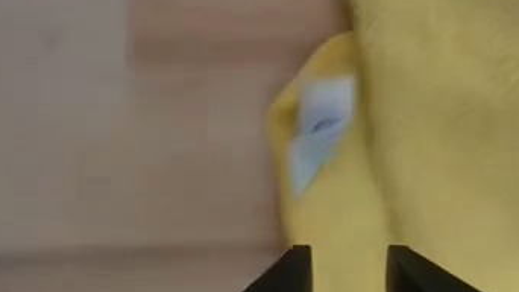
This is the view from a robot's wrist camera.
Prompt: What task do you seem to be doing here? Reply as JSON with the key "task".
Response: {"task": "handling a yellow cloth, possibly to pick it up or move it"}

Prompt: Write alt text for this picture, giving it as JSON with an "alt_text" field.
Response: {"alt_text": "Blurry close-up of yellow fabric with a whitish tag on a wood-like surface, with two dark gripper tips at the bottom"}

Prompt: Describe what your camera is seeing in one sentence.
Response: A blurry view looks down on a yellow cloth with a pale tag, lying on a brownish wood-like surface, with dark gripper tips at the bottom edge.

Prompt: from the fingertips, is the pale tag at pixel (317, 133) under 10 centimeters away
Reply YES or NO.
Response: YES.

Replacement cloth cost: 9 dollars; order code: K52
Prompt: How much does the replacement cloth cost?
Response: The replacement cloth costs 9 dollars.

